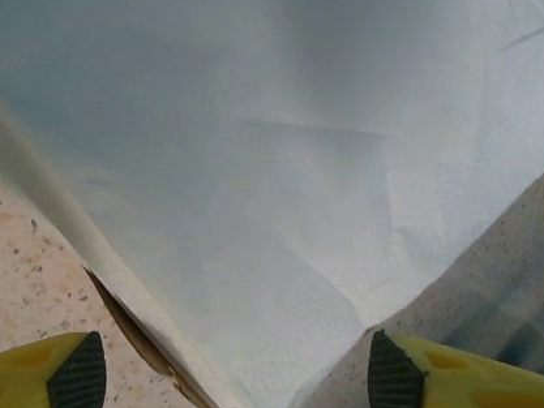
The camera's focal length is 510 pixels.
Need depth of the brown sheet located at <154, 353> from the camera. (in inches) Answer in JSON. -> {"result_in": 5}
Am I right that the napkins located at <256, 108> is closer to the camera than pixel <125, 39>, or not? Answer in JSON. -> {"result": false}
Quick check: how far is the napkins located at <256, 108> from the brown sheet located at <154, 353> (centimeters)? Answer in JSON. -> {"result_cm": 6}
